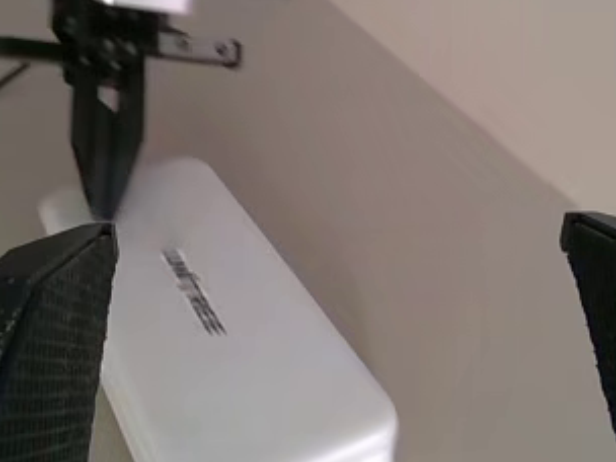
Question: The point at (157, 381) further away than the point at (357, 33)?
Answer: No

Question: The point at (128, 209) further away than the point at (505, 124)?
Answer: No

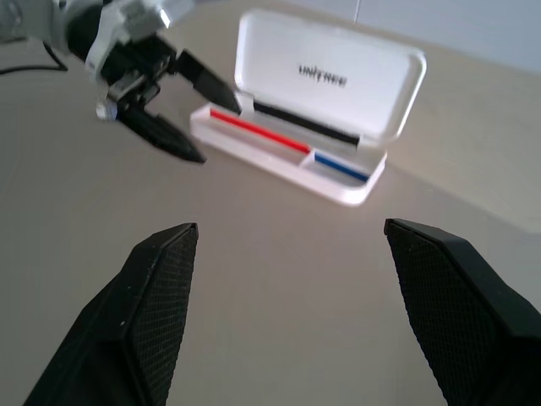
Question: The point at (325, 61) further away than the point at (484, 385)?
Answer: Yes

